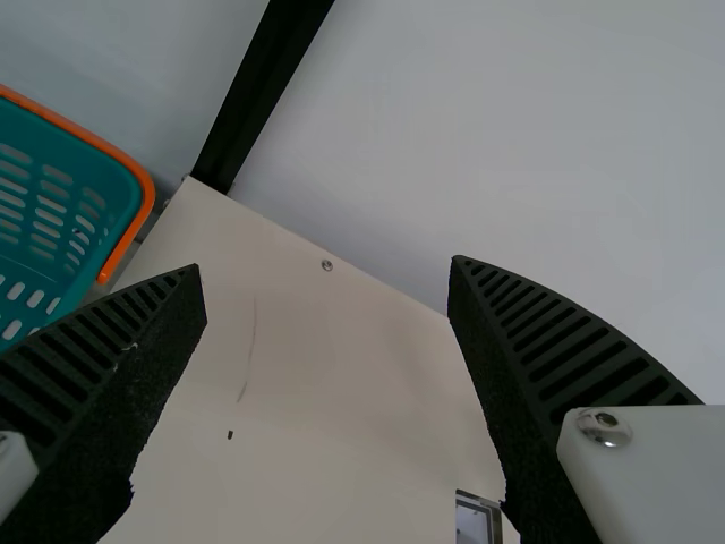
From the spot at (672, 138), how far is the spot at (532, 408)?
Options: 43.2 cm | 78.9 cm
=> 43.2 cm
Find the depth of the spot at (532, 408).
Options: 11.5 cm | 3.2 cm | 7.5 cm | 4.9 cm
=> 7.5 cm
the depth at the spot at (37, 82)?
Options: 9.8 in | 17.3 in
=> 17.3 in
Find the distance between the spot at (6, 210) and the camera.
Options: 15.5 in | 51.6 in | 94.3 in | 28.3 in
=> 15.5 in
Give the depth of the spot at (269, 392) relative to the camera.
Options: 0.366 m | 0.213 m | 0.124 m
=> 0.366 m
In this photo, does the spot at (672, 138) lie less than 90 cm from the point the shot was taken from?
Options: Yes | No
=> Yes
